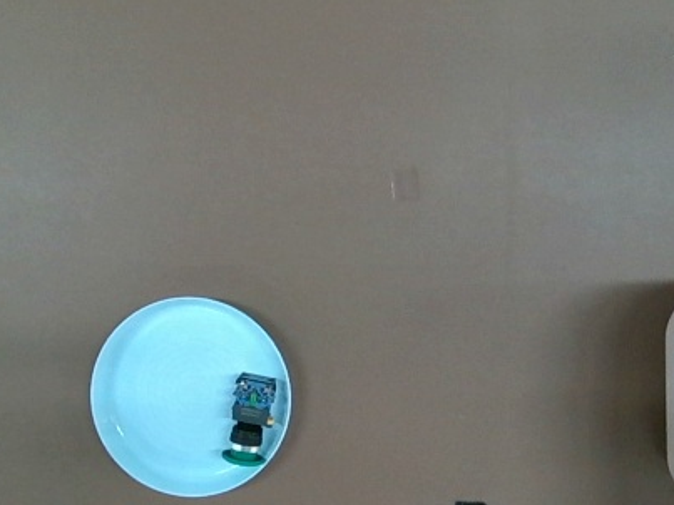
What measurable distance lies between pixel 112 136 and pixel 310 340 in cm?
26.3

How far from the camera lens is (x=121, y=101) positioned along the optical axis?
594 mm

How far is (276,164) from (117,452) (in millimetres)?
302

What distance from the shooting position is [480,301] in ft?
1.946

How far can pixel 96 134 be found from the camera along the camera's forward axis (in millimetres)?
594

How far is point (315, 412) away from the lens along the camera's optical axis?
1.954 ft

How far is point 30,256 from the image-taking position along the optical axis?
1.955 ft

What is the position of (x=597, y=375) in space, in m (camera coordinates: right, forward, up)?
(0.236, 0.593, -0.112)

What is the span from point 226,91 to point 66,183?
0.173 m

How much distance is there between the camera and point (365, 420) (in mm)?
595

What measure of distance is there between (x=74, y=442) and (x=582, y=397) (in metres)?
0.475

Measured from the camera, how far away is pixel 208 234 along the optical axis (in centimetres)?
59.4

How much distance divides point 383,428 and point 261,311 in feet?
0.511

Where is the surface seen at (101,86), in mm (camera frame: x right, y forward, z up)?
(-219, 594, 154)

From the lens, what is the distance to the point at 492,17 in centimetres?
59.0

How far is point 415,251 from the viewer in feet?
1.946

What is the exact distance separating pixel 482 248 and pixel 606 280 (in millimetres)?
114

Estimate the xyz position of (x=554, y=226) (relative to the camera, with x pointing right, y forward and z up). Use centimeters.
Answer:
(19.5, 59.2, 2.3)
